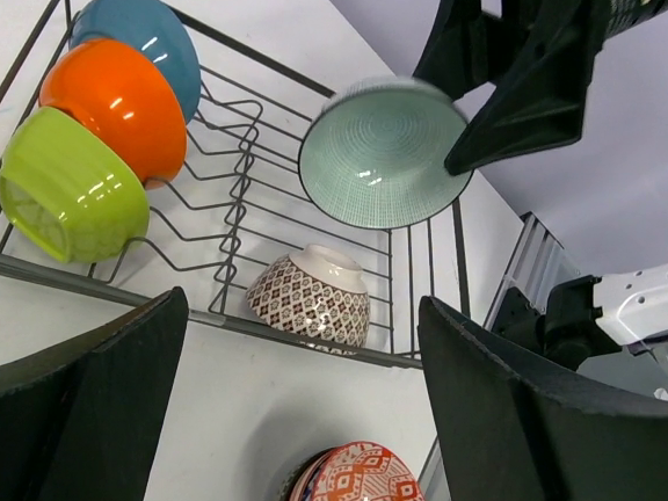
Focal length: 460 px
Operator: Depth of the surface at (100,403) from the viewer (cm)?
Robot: 9.1
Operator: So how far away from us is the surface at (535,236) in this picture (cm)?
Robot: 78.6
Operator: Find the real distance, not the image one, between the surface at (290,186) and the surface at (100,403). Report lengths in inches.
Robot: 17.2
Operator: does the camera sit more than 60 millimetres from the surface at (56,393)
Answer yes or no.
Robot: Yes
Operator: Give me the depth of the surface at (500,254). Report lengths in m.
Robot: 0.708
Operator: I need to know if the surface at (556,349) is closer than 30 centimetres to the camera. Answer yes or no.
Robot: No
